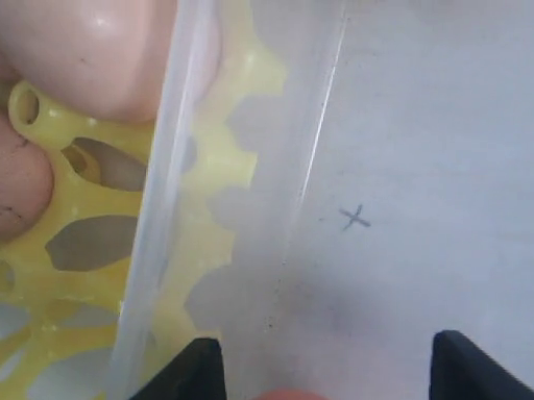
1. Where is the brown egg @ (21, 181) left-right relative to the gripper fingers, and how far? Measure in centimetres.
Left by 8.5 cm.
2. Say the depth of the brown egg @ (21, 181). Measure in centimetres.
About 14.5 cm.
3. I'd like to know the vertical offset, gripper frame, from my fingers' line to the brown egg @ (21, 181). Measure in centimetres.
Up by 3.5 cm.
